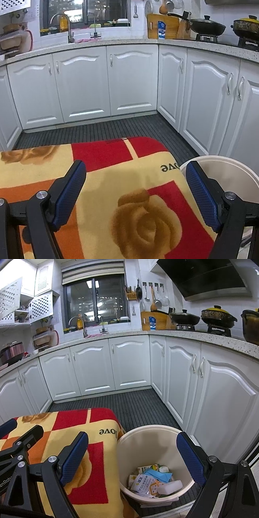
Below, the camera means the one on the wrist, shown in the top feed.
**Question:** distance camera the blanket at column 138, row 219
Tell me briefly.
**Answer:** 0.220 m from the camera.

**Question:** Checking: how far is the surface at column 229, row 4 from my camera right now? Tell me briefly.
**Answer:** About 0.881 m.

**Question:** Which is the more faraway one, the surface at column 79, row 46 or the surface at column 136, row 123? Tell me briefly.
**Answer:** The surface at column 136, row 123, by depth.

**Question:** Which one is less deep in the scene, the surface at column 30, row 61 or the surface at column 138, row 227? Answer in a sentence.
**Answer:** That's the surface at column 138, row 227.

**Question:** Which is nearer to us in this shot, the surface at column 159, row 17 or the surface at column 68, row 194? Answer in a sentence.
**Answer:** The closer one is the surface at column 68, row 194.

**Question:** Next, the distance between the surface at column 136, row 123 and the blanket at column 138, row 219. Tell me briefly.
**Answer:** About 1.290 m.

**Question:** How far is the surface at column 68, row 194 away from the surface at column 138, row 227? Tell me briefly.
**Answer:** approx 0.173 m

